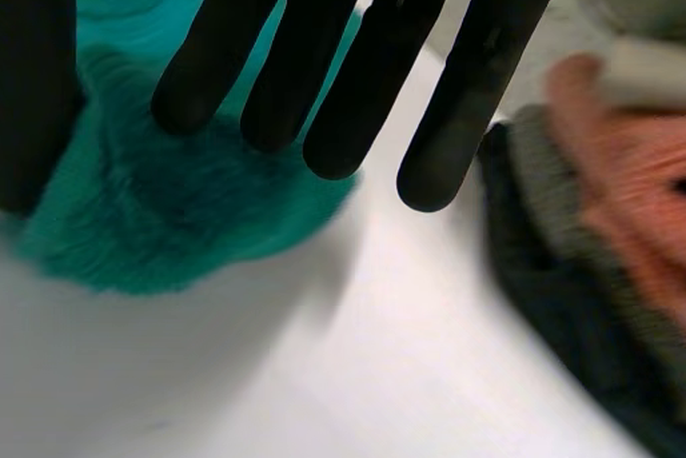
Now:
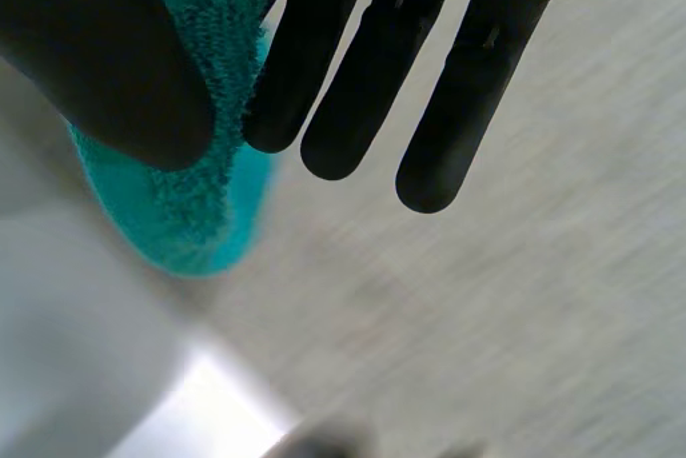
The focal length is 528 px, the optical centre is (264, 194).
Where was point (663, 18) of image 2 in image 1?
out of view
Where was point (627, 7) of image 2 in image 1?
out of view
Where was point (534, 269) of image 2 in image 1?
out of view
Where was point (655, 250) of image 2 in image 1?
out of view
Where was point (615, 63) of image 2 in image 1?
out of view
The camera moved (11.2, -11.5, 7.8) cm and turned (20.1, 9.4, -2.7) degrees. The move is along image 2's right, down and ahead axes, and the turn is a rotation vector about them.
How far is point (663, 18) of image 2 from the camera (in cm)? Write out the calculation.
Match in image 1: out of view, so can't triangulate
Estimated depth: about 39.8 cm
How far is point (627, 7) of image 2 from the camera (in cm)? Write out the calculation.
Match in image 1: out of view, so can't triangulate
Estimated depth: about 39.9 cm
